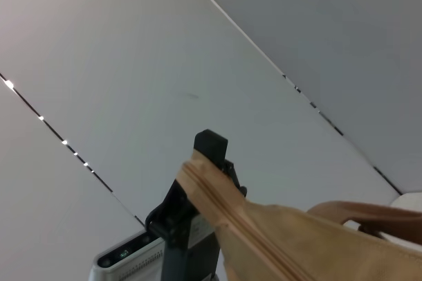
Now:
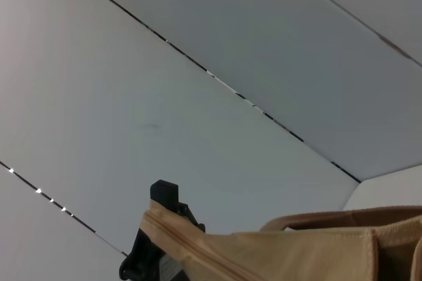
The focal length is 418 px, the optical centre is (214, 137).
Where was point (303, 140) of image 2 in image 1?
[347, 139]
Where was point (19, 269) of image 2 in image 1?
[31, 216]
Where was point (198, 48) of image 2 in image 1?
[254, 20]
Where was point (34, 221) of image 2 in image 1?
[55, 171]
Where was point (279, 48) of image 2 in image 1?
[345, 31]
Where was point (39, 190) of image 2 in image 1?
[65, 142]
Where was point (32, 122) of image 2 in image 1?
[69, 69]
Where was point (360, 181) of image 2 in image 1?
[401, 193]
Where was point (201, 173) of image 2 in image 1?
[232, 153]
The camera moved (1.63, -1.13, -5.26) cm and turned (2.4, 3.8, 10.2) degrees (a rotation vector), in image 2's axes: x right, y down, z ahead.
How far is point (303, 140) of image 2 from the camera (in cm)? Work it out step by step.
Same point in image 1: (347, 139)
Lens distortion: small
Corrected for the turn = (347, 139) rotated by (-2.4, -3.8, -10.2) degrees = (317, 136)
Disparity in x = 317 - 303 = 14 px
Pixels from centre = 317 - 214 = 103 px
Depth = (focal length × move right - pixels from centre × move ahead) / disparity = (418 × 1.63 - 103 × (-5.26)) / 14 = (681.34 - (-541.78)) / 14 = 1223.12 / 14 = 87.4 cm
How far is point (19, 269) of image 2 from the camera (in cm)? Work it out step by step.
Same point in image 1: (31, 216)
Lens distortion: small
Corrected for the turn = (31, 216) rotated by (-2.4, -3.8, -10.2) degrees = (14, 272)
Disparity in x = 14 - 19 = -5 px, too small to triangulate
Depth by eye ≈ 75.5 cm
